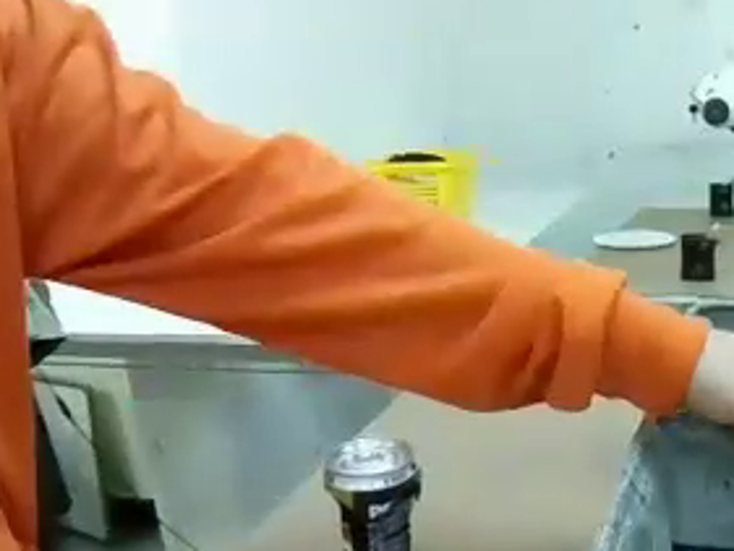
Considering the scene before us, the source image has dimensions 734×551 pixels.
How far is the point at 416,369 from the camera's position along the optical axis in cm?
60.7

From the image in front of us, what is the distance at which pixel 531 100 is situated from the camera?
11.250 feet

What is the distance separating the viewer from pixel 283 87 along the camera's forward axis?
8.409 ft

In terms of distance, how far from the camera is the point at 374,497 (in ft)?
1.719

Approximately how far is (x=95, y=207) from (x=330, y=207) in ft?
0.486

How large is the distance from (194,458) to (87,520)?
26.76 inches

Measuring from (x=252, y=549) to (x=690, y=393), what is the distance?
35.8 cm

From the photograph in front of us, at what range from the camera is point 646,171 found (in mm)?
3326

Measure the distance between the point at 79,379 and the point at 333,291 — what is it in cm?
219.7

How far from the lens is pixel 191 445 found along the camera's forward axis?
2261 mm

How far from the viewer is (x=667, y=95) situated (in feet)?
10.624

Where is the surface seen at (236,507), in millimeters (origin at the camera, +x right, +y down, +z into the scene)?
(-329, 557, 2259)

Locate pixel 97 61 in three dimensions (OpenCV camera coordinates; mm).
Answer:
(-173, -137, 579)

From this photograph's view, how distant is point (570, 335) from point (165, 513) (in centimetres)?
198.2

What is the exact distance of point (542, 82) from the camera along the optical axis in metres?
3.398

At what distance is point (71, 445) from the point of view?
2672mm

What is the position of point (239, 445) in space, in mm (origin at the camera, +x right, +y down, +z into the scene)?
(-311, 396, 2223)

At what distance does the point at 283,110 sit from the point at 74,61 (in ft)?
6.628
